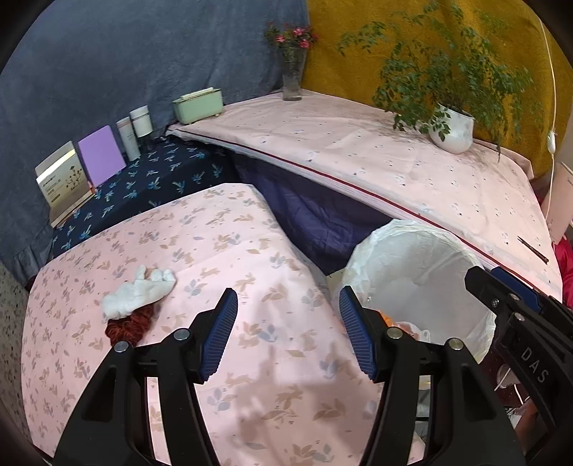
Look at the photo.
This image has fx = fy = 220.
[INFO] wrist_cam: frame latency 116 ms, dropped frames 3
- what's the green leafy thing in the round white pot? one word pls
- Plant
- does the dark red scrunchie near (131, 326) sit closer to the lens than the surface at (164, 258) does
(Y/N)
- Y.
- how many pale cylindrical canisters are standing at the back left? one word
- Two
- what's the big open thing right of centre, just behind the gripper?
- It's a bin with a white liner.
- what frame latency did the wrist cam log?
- The wrist cam logged a frame latency of 116 ms.
